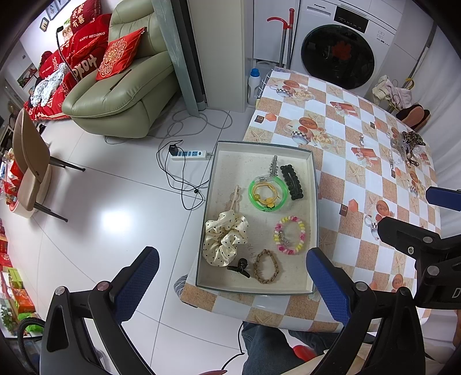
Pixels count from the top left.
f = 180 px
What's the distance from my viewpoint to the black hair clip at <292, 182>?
~35.1 centimeters

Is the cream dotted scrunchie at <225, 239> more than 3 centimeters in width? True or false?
true

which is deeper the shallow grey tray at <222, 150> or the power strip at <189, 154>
the power strip

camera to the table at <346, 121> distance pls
~41.7 centimeters

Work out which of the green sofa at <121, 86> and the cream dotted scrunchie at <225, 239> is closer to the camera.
the cream dotted scrunchie

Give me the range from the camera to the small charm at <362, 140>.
~39.0 centimeters

